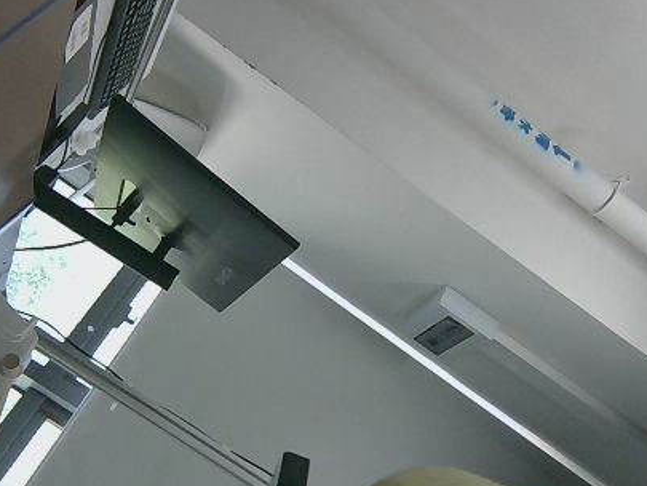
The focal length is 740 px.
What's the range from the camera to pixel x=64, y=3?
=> 0.71 metres.
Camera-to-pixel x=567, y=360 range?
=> 2.73 metres.
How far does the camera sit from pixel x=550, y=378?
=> 2.76 metres.
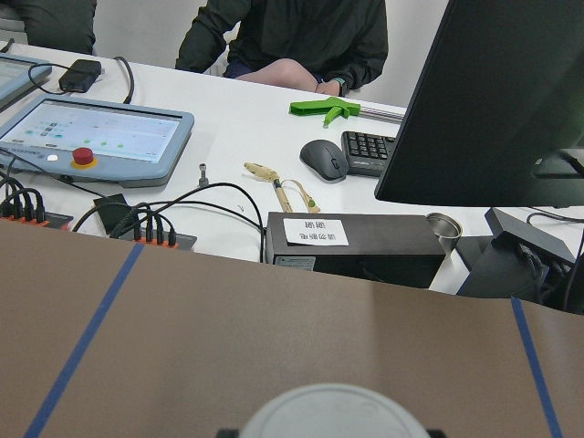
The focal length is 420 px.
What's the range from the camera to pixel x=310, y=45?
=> 1.36 metres.
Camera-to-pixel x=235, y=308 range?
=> 0.40 metres.
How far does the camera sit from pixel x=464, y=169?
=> 0.48 metres.
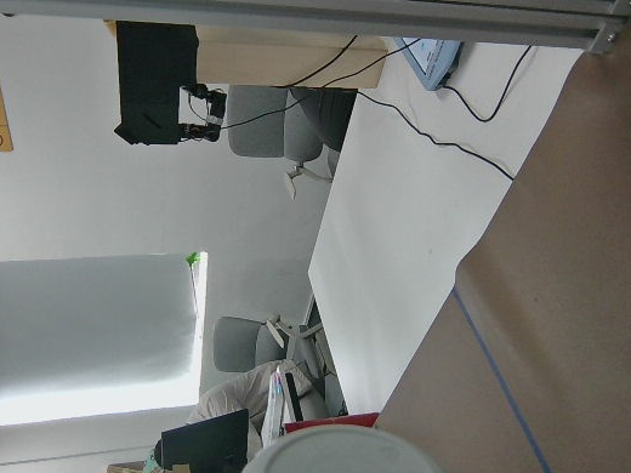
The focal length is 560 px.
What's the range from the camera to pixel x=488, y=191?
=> 0.87 metres.
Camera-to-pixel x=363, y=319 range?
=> 1.36 metres.
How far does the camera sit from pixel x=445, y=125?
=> 0.97 metres.
